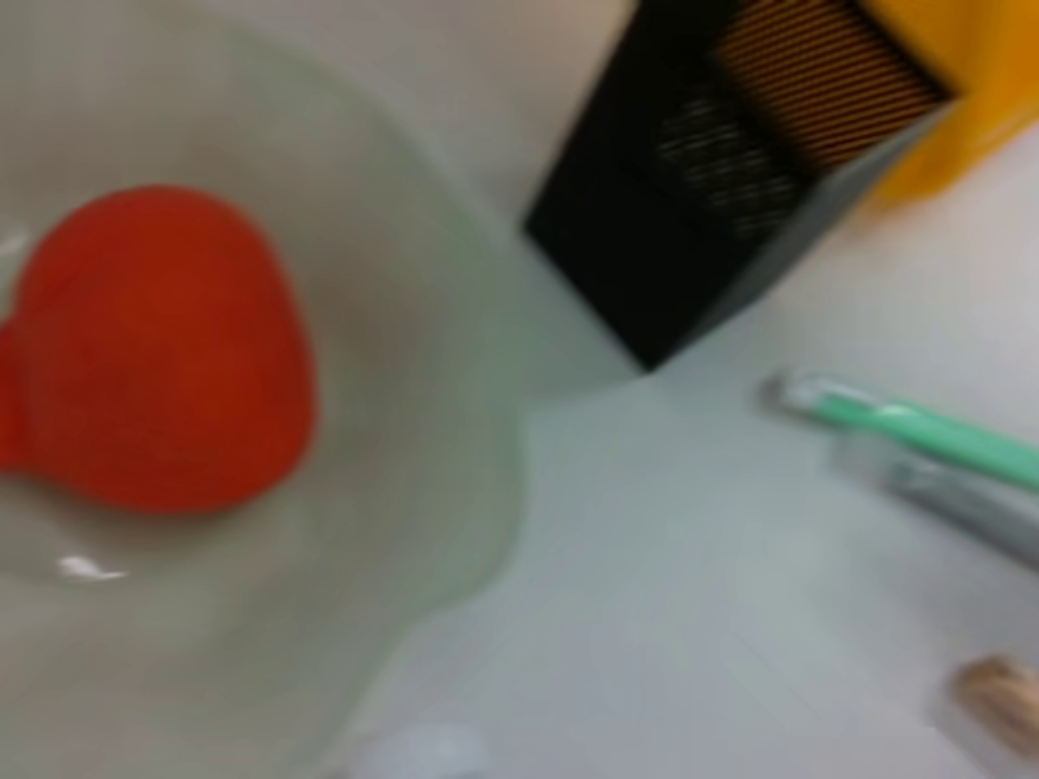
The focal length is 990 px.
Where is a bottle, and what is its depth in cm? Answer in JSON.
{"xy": [413, 753], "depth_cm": 26.5}
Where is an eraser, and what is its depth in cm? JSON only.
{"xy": [1004, 697], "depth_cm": 32.1}
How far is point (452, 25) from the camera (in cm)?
39.0
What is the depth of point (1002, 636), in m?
0.340
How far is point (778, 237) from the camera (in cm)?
27.9
